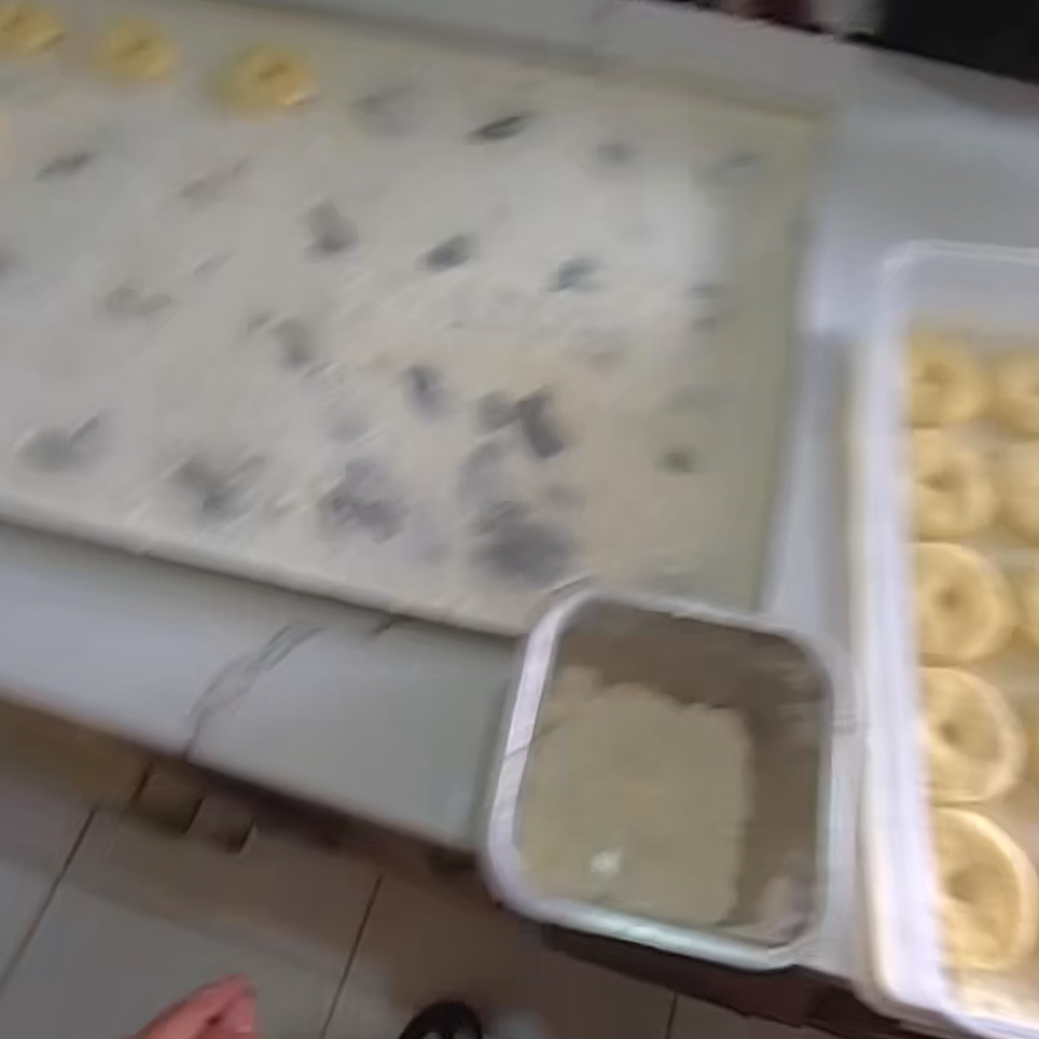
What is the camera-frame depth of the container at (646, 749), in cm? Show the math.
Edge pixels: (668, 603), (668, 952)
True size parallel to the image plane ≈ 13.8 cm
Apparent size = 952 − 603 = 349 px
Focal length ≈ 850 px
Distance from the camera = focal length × true size / apparent size = 850 × 13.8 / 349 = 33.6 cm
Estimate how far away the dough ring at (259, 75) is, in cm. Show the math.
Edge pixels: (215, 84), (312, 73)
True size parallel to the image plane ≈ 6.6 cm
Apparent size = √((312 − 215)² + (84 − 73)²) = 98 px
Distance from the camera = focal length × true size / apparent size = 850 × 6.6 / 98 = 57.2 cm
